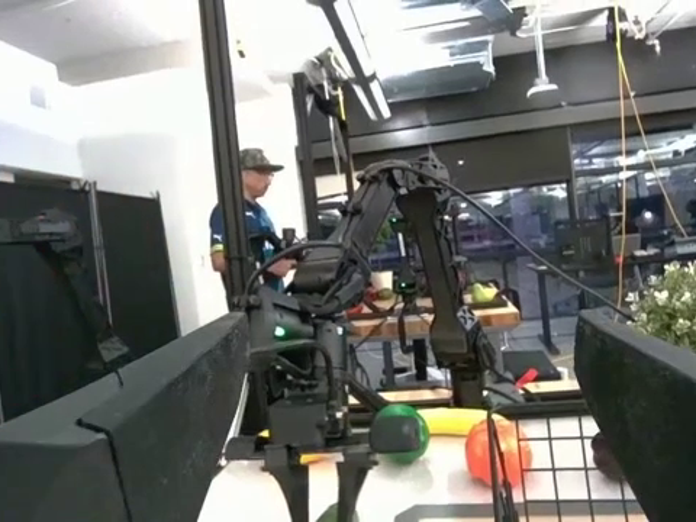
Q1. Depth to point (583, 150), please. Answer in a sentence.
A1. Relative to the camera, point (583, 150) sits at a depth of 4.40 m.

Q2. Depth to point (45, 102), please. Answer in a sentence.
A2. Relative to the camera, point (45, 102) sits at a depth of 3.97 m.

Q3. Depth to point (521, 26), please. Answer in a sentence.
A3. Relative to the camera, point (521, 26) sits at a depth of 3.65 m.

Q4. Depth to point (283, 350), please. Answer in a sentence.
A4. Relative to the camera, point (283, 350) sits at a depth of 0.42 m.

Q5. Depth to point (342, 242), please. Answer in a sentence.
A5. Relative to the camera, point (342, 242) sits at a depth of 0.53 m.

